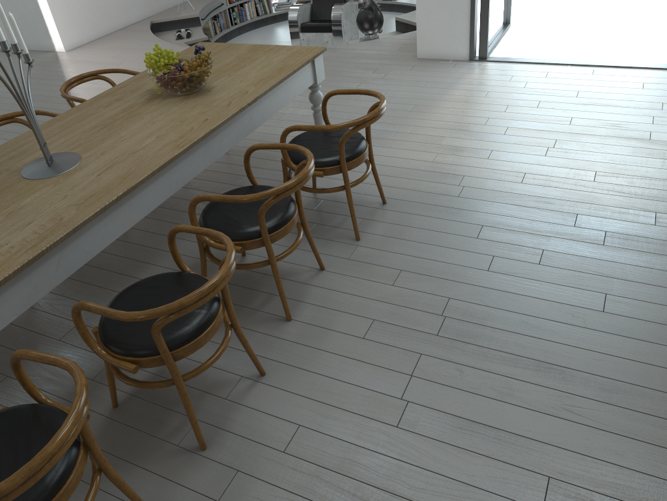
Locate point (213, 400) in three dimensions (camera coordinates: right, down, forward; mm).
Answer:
(-507, 704, 2438)

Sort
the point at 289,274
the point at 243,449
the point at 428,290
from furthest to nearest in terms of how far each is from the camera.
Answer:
1. the point at 289,274
2. the point at 428,290
3. the point at 243,449

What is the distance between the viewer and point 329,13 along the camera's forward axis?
849cm

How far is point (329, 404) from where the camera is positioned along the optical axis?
7.74ft

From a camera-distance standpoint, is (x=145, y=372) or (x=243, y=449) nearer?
(x=243, y=449)

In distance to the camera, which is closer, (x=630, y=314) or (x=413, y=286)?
(x=630, y=314)

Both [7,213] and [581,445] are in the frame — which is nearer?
[581,445]

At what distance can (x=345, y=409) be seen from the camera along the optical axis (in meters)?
2.33

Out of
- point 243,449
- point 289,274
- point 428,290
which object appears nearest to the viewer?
point 243,449

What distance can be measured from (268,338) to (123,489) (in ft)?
3.13

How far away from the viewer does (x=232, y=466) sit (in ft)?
7.10

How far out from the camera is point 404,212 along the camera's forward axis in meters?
3.47

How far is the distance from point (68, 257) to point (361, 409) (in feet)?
4.24

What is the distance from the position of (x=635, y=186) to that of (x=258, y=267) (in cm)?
231

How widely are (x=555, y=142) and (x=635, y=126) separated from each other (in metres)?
0.60

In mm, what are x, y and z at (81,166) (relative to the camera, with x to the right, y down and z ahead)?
(-1136, -303, 2606)

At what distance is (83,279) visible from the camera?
128 inches

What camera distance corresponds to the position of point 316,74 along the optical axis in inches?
145

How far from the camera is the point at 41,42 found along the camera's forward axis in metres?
7.50

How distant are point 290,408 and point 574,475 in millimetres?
1078

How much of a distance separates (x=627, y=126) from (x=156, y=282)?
11.3 feet

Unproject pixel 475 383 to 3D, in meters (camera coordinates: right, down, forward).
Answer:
(0.58, 0.61, 2.37)

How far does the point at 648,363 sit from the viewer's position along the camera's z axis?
7.72ft
